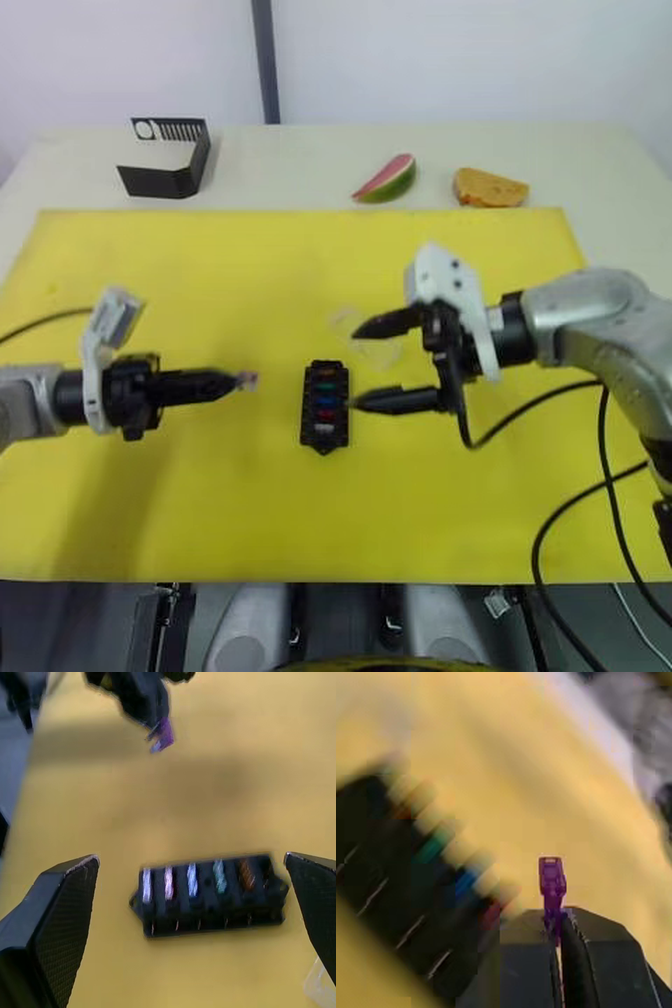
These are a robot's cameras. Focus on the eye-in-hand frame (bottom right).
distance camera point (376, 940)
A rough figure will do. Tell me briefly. Around 183mm.
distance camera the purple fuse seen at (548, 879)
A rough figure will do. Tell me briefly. Around 105mm.
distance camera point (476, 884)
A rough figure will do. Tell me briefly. Around 196mm.
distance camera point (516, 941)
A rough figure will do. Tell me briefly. Around 78mm.
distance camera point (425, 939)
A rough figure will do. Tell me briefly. Around 182mm.
